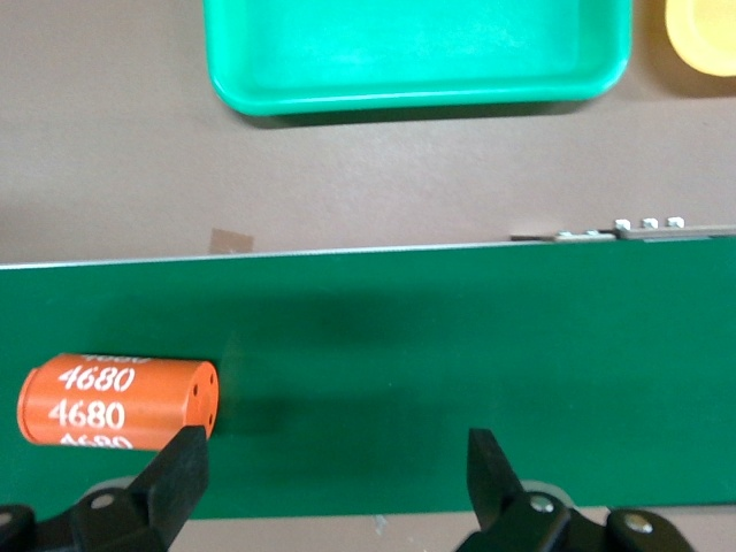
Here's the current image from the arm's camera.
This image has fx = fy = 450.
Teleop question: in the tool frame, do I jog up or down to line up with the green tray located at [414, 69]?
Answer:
Up.
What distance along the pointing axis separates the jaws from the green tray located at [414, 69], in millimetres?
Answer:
144 millimetres.
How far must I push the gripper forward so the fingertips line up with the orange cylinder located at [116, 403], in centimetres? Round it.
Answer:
4 centimetres.
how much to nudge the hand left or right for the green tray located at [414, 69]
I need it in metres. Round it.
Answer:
Right by 0.04 metres.
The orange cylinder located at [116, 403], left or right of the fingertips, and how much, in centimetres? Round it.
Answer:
Left by 10 centimetres.
